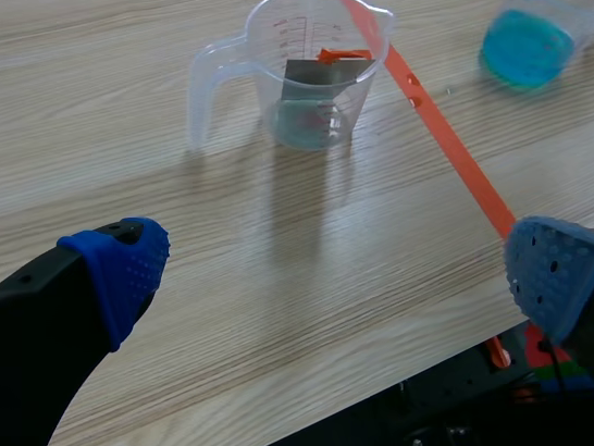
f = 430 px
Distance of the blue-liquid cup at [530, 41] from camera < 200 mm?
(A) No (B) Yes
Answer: A
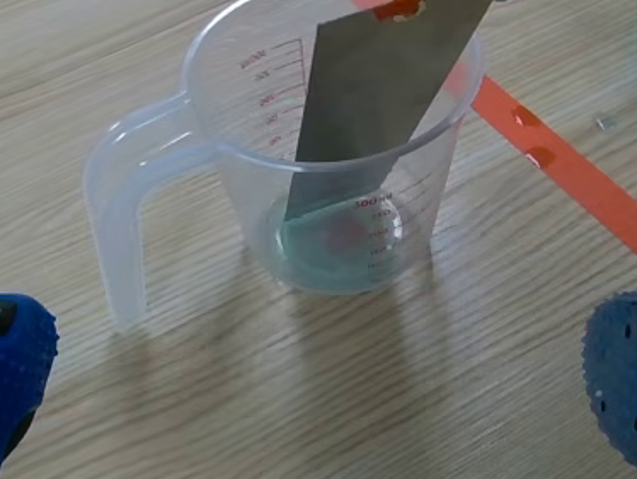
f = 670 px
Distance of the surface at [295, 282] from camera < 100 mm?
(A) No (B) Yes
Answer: A
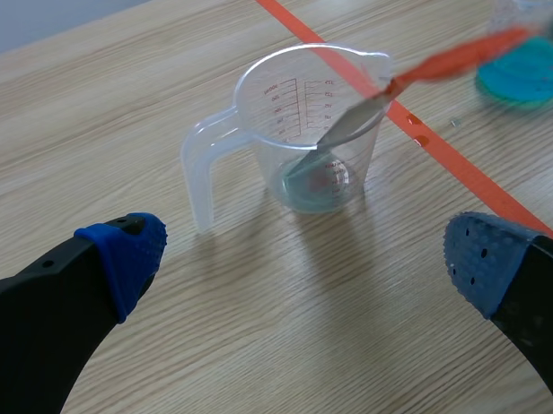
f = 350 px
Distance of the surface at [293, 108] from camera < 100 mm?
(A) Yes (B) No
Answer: B
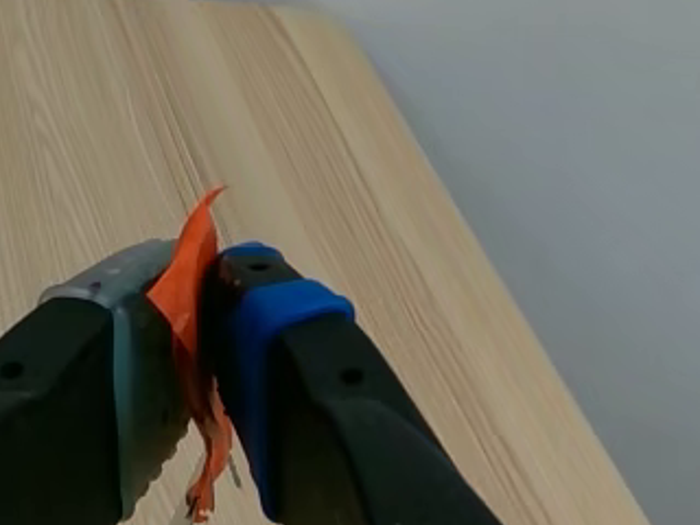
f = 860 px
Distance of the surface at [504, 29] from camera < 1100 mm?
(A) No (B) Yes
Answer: B
